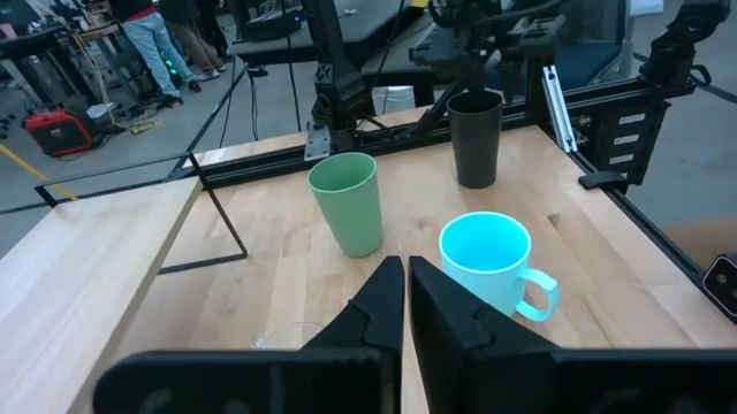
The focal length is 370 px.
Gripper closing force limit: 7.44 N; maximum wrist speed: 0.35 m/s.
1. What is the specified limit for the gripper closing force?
The gripper closing force limit is 7.44 N.
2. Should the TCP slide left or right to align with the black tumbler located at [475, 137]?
Right
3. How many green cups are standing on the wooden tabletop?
There is one green cup on the wooden tabletop.
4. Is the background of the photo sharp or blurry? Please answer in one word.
Blurry
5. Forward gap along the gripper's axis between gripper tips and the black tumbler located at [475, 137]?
Roughly 42.5 cm
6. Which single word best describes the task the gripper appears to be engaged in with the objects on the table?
Grasping
